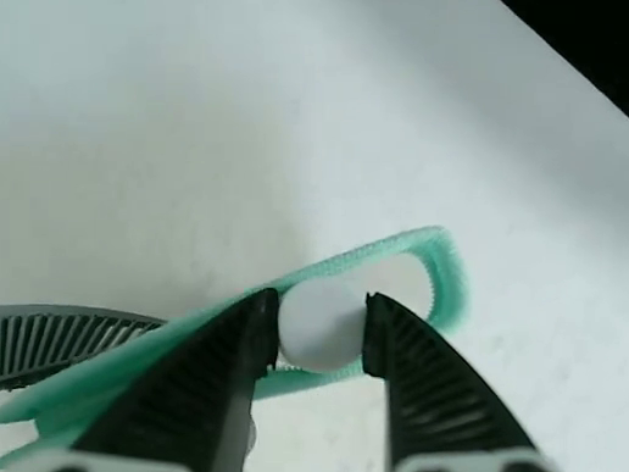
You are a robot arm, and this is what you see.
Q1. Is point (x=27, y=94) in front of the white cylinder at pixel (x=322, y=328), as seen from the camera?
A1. no

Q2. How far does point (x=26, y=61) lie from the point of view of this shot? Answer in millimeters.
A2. approximately 365 millimeters

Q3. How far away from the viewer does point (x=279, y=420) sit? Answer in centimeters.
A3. approximately 32.6 centimeters

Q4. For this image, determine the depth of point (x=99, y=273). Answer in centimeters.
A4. approximately 33.6 centimeters

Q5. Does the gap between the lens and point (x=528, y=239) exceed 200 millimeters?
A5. yes

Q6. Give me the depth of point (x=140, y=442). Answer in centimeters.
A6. approximately 8.5 centimeters

